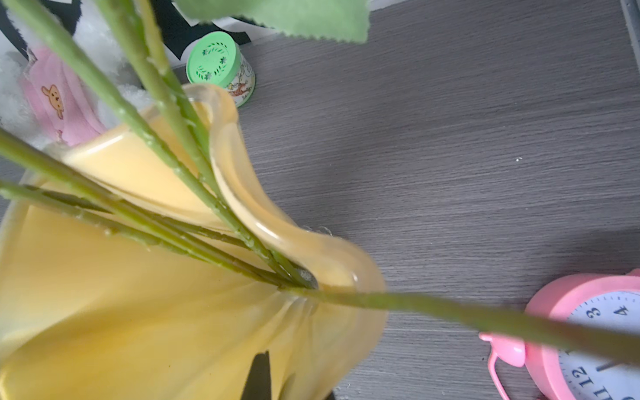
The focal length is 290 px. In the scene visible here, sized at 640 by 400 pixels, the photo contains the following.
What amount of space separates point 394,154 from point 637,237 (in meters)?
0.20

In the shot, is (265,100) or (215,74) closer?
(215,74)

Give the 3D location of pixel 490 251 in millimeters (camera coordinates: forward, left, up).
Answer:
(263, -148, -42)

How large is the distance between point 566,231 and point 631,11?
0.657 ft

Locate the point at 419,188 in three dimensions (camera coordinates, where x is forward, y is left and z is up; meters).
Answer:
(0.291, -0.097, 0.010)

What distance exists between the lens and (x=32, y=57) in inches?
14.89

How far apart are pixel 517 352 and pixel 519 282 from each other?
0.169ft

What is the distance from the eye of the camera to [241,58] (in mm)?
349

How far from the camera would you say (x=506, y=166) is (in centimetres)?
27.5

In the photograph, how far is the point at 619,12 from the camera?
280 millimetres

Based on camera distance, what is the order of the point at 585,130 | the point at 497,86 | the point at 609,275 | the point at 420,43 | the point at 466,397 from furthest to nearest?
the point at 420,43 > the point at 497,86 > the point at 585,130 > the point at 466,397 > the point at 609,275

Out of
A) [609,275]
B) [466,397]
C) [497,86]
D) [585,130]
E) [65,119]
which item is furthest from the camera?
[65,119]

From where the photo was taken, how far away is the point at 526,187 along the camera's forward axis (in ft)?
0.87

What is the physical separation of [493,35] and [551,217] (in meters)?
0.18

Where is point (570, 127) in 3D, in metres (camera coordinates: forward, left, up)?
(0.268, -0.218, 0.059)

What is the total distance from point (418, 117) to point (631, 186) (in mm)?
174

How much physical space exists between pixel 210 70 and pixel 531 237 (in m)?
0.36

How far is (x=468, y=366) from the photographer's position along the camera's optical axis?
248mm

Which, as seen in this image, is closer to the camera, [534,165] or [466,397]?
[466,397]

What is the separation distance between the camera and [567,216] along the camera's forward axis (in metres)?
0.25

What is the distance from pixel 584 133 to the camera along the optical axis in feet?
0.86

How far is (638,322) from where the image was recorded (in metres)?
0.20
